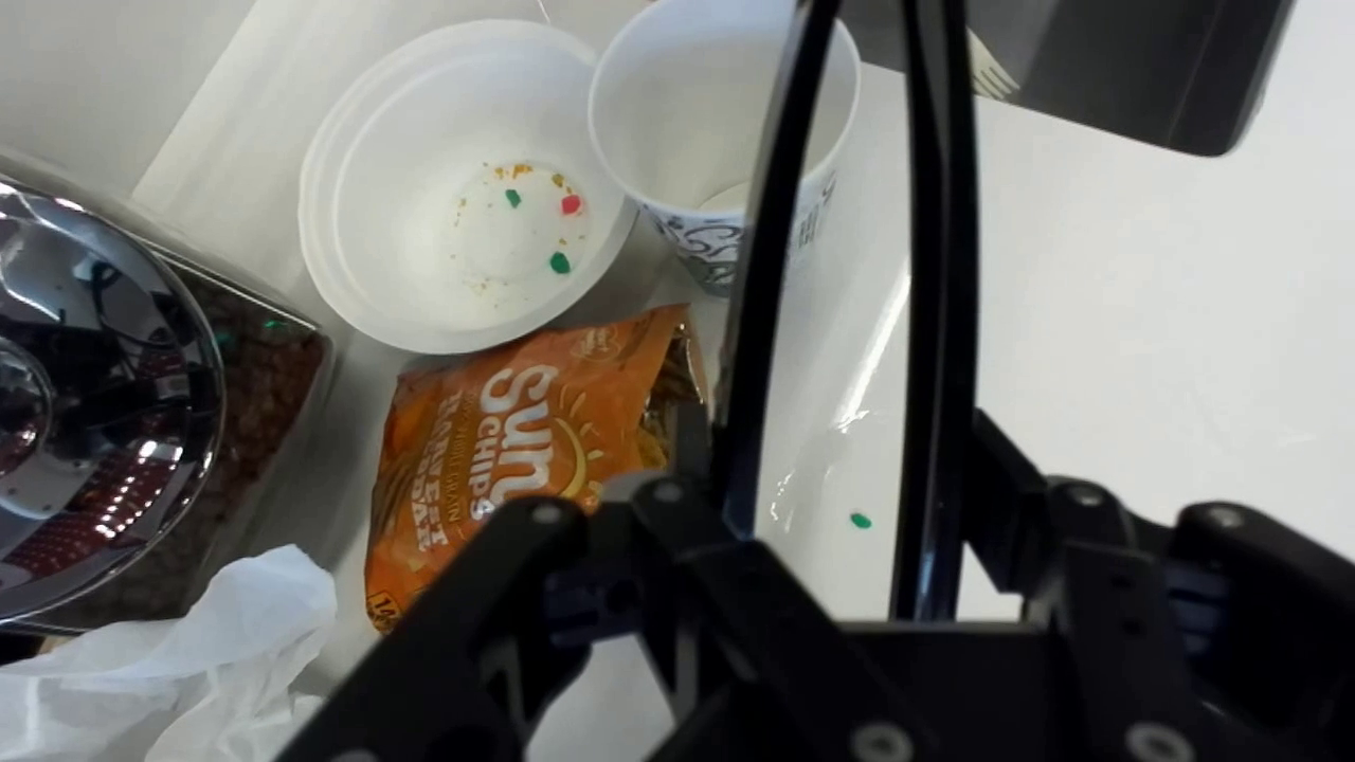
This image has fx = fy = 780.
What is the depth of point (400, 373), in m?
0.365
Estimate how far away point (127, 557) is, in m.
0.245
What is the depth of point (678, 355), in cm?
31.3
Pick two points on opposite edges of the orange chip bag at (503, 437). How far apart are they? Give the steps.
Physical size ≈ 14.8 cm
Opposite edges: (371, 516), (687, 329)
Apparent size = √((687 − 371)² + (516 − 329)²) = 367 px
